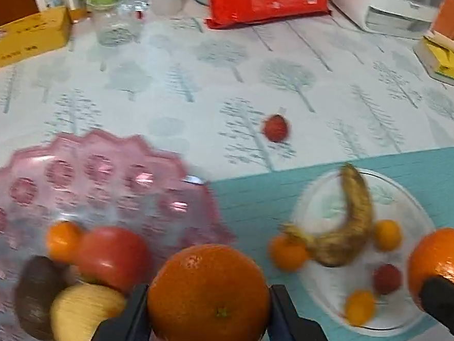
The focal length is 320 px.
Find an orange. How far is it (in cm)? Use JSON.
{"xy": [207, 300], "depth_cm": 9.7}
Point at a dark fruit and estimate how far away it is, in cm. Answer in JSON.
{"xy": [387, 276], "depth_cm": 27.7}
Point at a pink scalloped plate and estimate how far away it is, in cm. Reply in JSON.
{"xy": [93, 179], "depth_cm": 30.2}
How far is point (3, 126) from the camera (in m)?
0.385
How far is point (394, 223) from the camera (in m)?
0.301
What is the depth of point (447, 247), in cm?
11.6
